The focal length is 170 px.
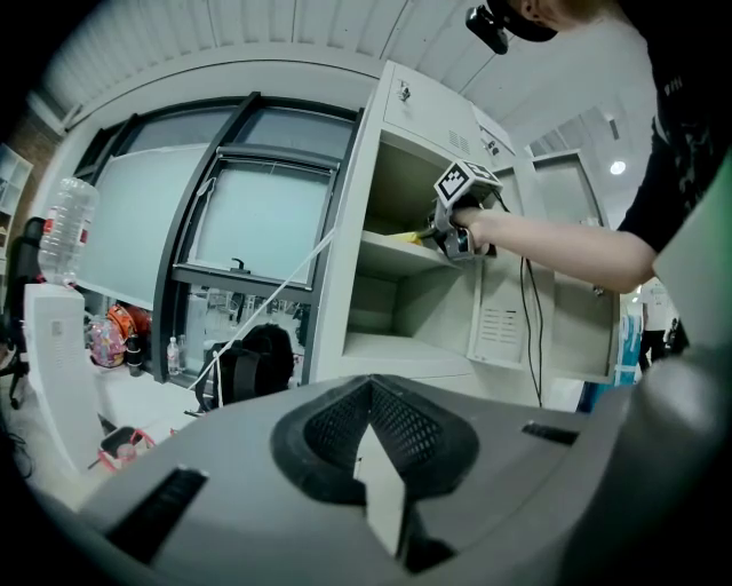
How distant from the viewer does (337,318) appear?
0.225 meters

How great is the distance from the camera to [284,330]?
41.86 inches

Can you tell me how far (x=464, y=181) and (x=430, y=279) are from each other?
31.0 centimetres

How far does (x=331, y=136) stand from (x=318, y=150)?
0.177 m

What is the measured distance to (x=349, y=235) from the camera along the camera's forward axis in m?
0.236

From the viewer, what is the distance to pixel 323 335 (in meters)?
0.218

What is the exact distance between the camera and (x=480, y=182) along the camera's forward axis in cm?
20.9

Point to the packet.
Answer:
(405, 236)

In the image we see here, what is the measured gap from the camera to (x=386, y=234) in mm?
700

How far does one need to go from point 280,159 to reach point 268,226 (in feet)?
1.498

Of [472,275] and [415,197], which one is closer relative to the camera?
[472,275]

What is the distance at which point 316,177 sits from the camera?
3.176 feet

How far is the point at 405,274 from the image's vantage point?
587 millimetres

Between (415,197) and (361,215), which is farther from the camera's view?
(415,197)

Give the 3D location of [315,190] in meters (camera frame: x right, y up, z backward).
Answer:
(-0.328, 0.635, -0.964)

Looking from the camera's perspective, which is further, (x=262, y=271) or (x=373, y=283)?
(x=262, y=271)

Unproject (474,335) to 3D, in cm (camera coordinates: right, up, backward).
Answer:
(20.3, -8.4, -29.4)

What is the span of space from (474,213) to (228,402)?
91.9 centimetres
